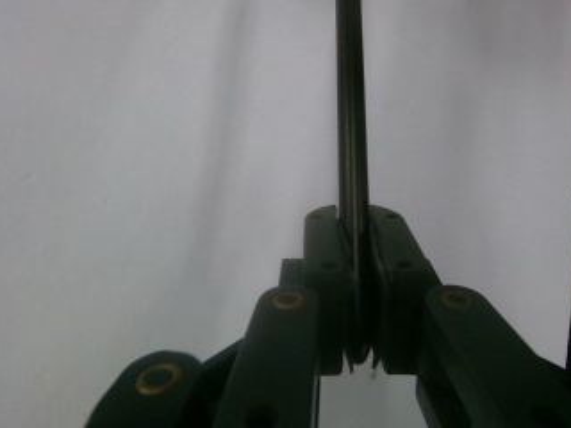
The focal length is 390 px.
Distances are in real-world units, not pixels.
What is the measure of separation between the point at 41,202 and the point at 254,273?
0.262 feet

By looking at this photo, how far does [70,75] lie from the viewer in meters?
0.157

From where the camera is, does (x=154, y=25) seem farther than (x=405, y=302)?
Yes

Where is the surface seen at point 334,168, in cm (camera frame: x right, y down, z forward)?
(2.1, -1.9, 16.0)

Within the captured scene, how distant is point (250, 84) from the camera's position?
16.5cm

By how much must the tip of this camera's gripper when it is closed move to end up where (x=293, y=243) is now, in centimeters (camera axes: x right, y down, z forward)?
(-1.5, 0.4, 3.8)

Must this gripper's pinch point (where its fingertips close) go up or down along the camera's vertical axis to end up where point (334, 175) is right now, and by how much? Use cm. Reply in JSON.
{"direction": "up", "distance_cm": 2.3}

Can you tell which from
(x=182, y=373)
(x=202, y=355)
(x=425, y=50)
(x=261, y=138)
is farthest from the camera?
(x=425, y=50)

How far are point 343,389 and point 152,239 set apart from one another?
8.8cm

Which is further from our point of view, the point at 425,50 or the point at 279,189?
the point at 425,50

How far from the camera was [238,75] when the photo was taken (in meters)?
0.166

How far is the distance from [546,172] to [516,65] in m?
0.057

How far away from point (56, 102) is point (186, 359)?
0.134 meters

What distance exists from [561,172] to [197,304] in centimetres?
17.2

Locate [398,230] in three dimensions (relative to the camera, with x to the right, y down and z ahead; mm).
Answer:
(28, 4, 94)

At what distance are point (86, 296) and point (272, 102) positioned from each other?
0.334ft

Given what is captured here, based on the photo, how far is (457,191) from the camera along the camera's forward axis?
0.163 metres

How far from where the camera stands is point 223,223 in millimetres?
149

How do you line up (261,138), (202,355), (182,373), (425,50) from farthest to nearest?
(425,50) → (261,138) → (202,355) → (182,373)

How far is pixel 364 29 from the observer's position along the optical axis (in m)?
0.179

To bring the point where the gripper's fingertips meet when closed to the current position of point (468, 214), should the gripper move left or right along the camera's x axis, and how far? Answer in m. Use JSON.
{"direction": "right", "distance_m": 0.061}

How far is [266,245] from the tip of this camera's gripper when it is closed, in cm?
4.5

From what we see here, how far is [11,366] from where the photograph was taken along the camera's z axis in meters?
0.130

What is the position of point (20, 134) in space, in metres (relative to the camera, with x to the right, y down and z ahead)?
(-0.097, -0.029, 0.149)

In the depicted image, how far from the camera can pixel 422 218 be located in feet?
0.520

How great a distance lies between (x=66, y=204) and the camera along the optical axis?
14.5cm
